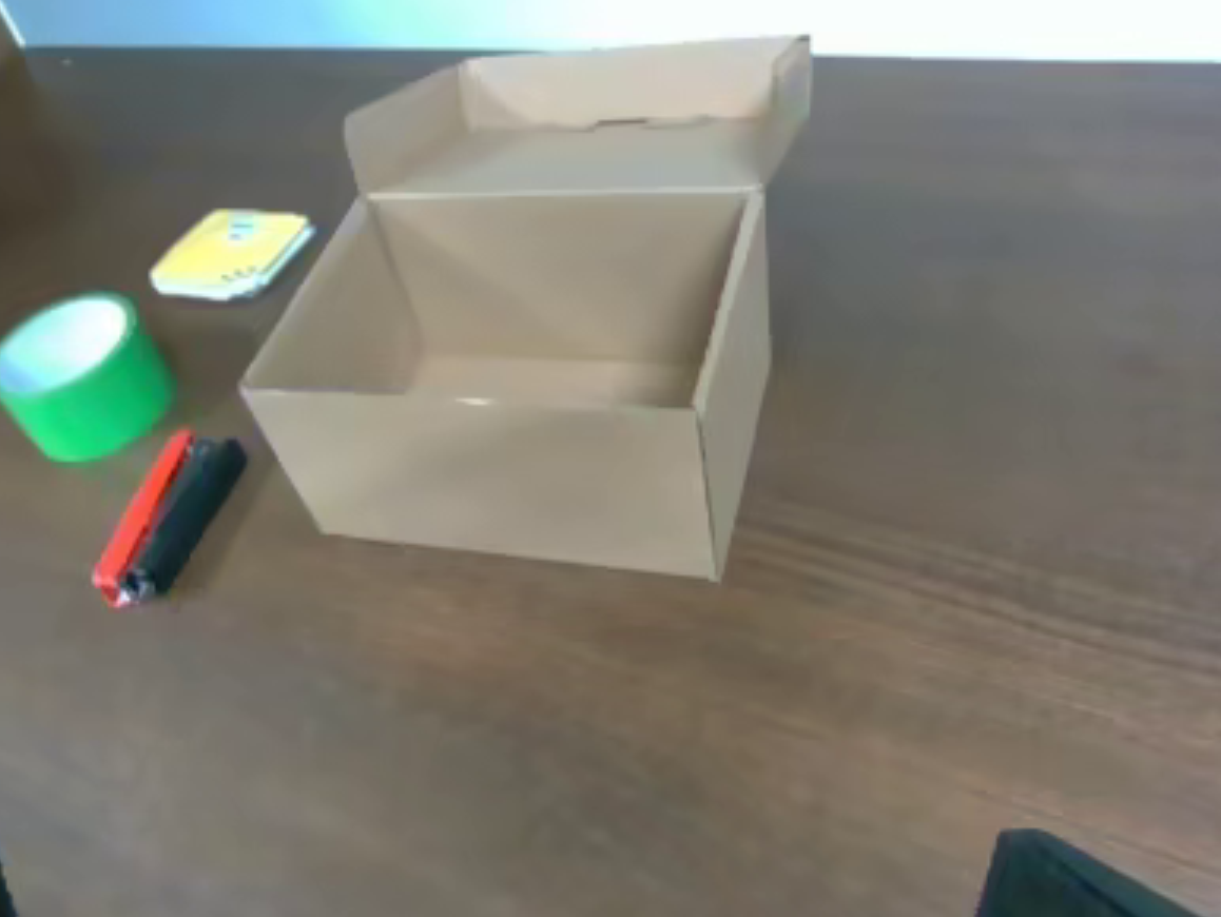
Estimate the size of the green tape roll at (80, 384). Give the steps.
Physical span ≈ 8.1 cm
Edges: (16, 416), (148, 341)
Apparent span = √((148 - 16)² + (416 - 341)²) = 152 px
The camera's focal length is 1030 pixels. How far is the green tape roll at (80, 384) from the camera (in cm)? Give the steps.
Distance from the camera = focal length × physical span / apparent span = 1030 × 8.1 / 152 = 54.9 cm
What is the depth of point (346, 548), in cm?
49.1
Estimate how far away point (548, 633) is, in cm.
43.2
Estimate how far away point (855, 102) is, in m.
0.642
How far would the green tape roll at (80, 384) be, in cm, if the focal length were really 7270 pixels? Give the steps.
Distance from the camera = focal length × physical span / apparent span = 7270 × 8.1 / 152 = 387.4 cm
